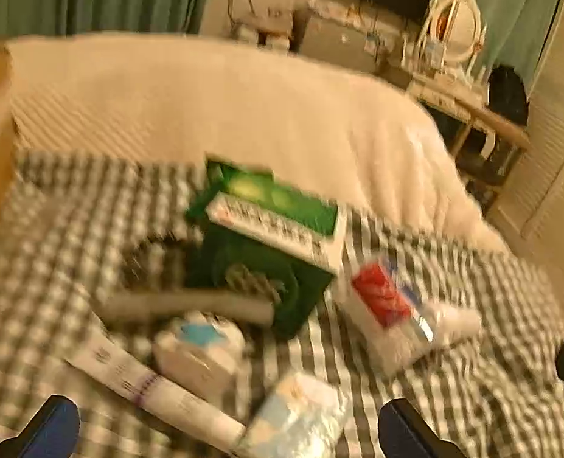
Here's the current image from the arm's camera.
How much more remote from the camera is the surface at (314, 122) than the surface at (496, 398)? A rough figure will do.
Answer:
The surface at (314, 122) sits 233 mm further back.
Is the surface at (309, 188) nearer than 200 mm to the camera or not?
Answer:
No
how far away is the surface at (5, 168) from the camera in this shot
A rough figure will do.
Answer:
That's 282 mm.
camera to the surface at (528, 241) distance pls
A rough figure will do.
Answer:
Depth: 2244 mm.
Checking: how far is the surface at (345, 308) from my camera right now? A rough figure will do.
Answer:
The camera is 285 mm from the surface at (345, 308).
Estimate how far from the lens the surface at (524, 248) is. A rough figure will do.
Answer:
That's 2267 mm.
Give me the direct distance from the surface at (345, 308) to the surface at (309, 188). A rough figure will do.
Answer:
177 mm or so.
